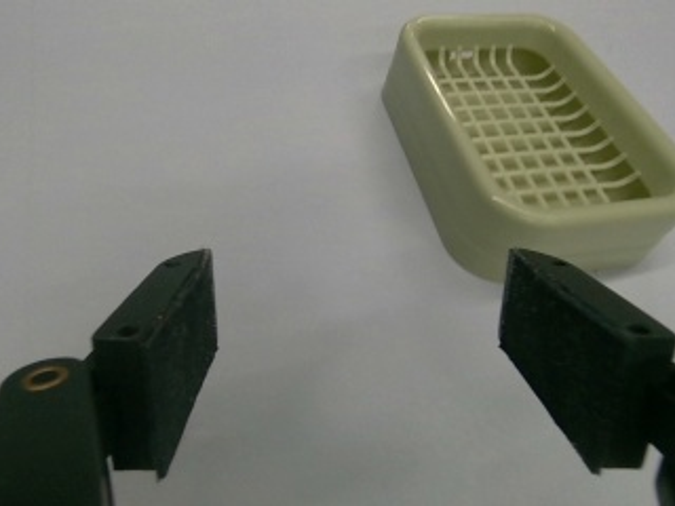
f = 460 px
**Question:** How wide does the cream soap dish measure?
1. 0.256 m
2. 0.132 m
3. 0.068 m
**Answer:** 2

